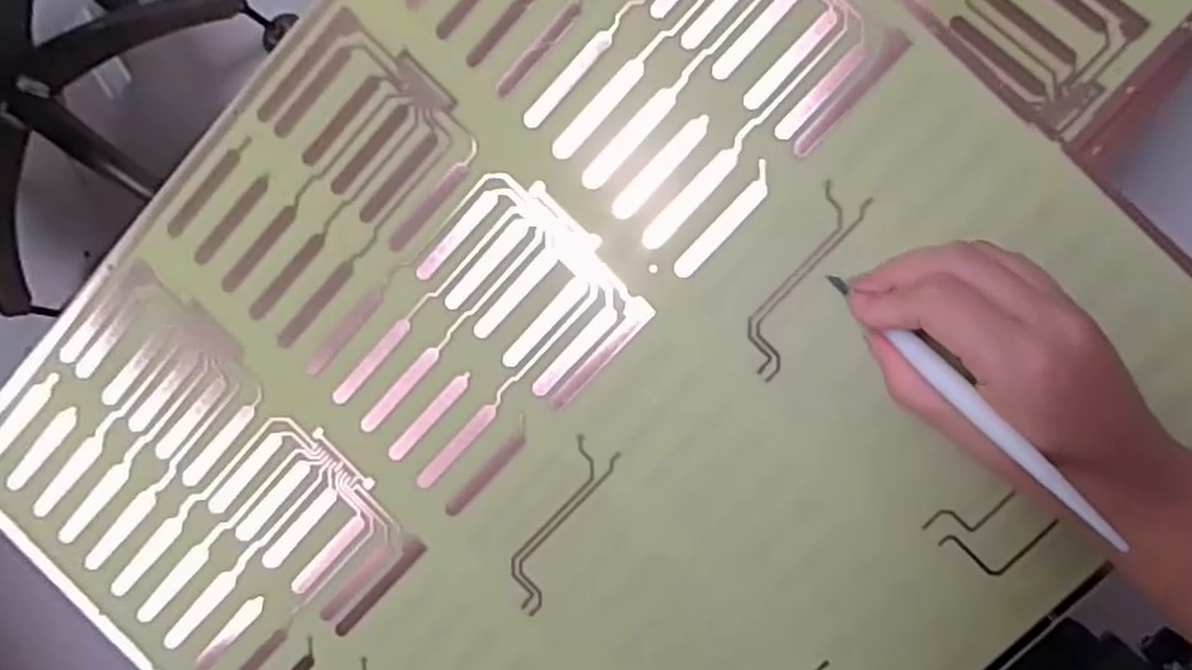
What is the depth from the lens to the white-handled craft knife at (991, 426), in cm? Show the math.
Edges: (888, 328), (1128, 551)
Real span parallel to the image plane ≈ 12.5 cm
Span in pixels = sqrt((1128 - 888)^2 + (551 - 328)^2) = 328 px
Focal length ≈ 770 px
Depth = focal length * real span / span in pixels = 770 * 12.5 / 328 = 29.3 cm
